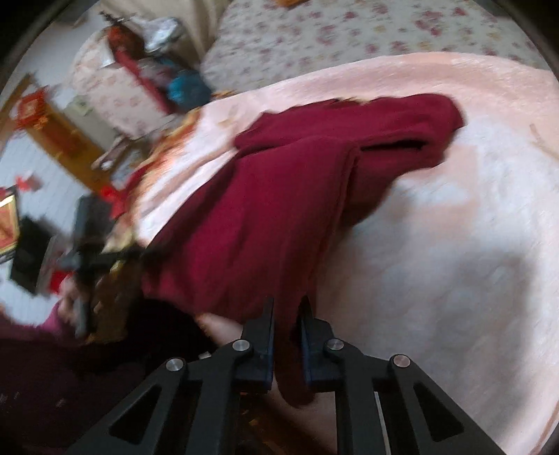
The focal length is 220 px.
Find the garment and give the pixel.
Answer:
(262, 228)

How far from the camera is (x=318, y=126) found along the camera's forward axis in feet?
0.868

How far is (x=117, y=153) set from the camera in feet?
3.591

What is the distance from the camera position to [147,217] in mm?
503

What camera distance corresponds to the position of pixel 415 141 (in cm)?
15.4

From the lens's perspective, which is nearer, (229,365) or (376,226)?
(229,365)

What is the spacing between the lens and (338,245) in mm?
170

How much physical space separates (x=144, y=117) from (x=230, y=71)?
0.974m

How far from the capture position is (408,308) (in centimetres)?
11.7

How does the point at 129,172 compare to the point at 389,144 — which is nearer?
the point at 389,144

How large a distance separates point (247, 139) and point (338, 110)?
16.8 cm

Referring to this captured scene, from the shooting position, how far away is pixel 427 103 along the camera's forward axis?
0.533 ft

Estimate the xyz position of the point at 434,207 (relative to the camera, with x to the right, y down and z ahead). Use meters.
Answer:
(0.127, -0.032, 0.143)

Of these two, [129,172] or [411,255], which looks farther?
[129,172]

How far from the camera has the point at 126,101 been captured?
97.7 cm

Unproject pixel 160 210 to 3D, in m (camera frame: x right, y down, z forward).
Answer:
(-0.319, -0.096, 0.502)

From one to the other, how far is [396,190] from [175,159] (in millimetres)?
599

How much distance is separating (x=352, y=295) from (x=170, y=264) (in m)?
0.244
